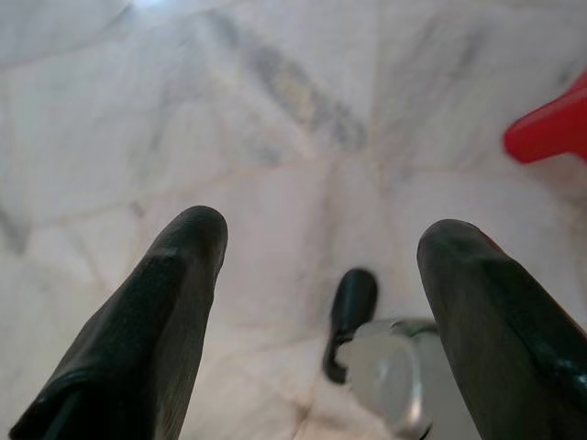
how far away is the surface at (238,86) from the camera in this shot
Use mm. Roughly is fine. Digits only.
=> 679
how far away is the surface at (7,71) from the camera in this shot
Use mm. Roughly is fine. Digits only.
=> 807
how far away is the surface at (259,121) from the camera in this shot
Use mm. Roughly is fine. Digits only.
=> 672
